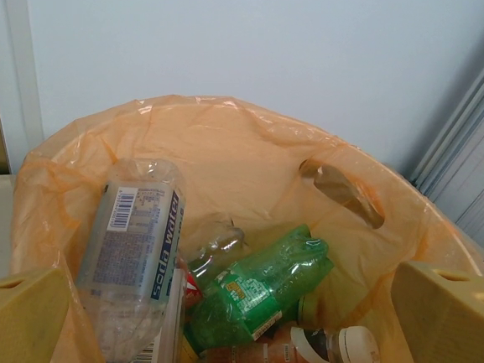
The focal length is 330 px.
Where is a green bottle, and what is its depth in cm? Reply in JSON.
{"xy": [256, 291], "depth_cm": 27.0}
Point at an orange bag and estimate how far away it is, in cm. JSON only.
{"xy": [262, 166], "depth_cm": 32.6}
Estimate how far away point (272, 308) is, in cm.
27.0
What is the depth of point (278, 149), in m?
0.312
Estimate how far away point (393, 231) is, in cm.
25.5
